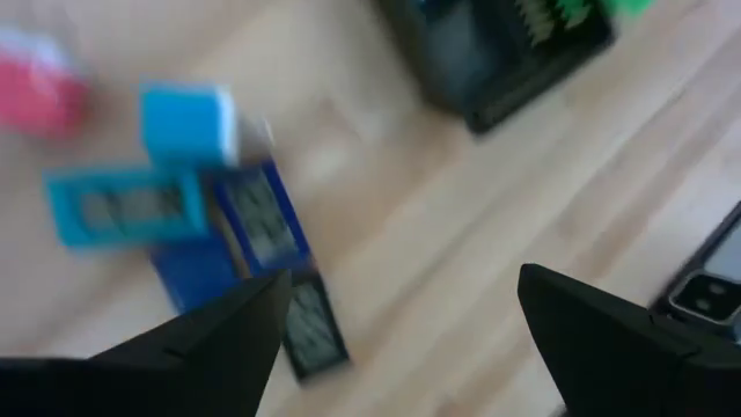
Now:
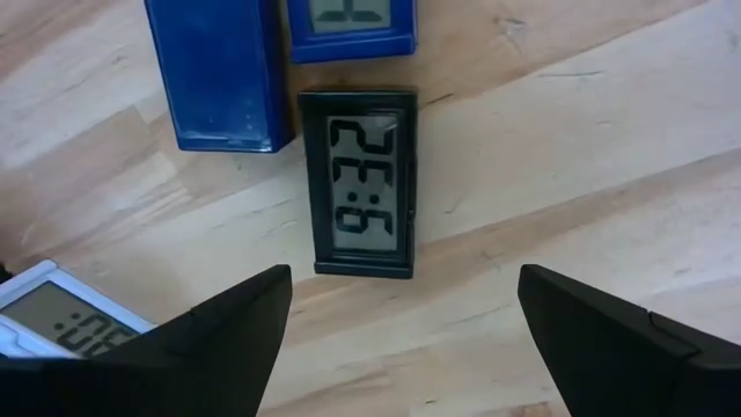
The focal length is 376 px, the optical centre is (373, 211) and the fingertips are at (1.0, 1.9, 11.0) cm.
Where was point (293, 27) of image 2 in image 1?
[249, 260]
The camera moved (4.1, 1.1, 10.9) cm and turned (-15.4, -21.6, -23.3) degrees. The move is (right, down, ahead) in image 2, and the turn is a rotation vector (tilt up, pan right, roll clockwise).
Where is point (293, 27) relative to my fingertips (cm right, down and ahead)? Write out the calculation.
In image 1: (249, 260)
Lens distortion: small
Corrected for the turn = (249, 260) rotated by (15.4, 21.6, 23.3) degrees = (403, 137)
Shift in x = 403 - 293 = 110 px
Pixels from centre = 403 - 373 = 30 px
Depth = (focal length × move right - pixels from centre × move ahead) / shift = (376 × 4.1 - 30 × 10.9) / 110 = (1541.6 - 327) / 110 = 1214.6 / 110 = 11.0 cm
Right of the camera = (x - centre x) × depth / focal length = (293 - 373) × 11.0 / 376 = -2.3 cm
Down from the camera = (y - centre y) × depth / focal length = (27 - 211) × 11.0 / 376 = -5.4 cm
From the fingertips = (right, down, depth) - fingertips = (-2.3, -5.4, 11.0) - (1.0, 1.9, 11.0) = (-3.3, -7.3, 0.0) cm
Would the fingertips close on that exact spot? no
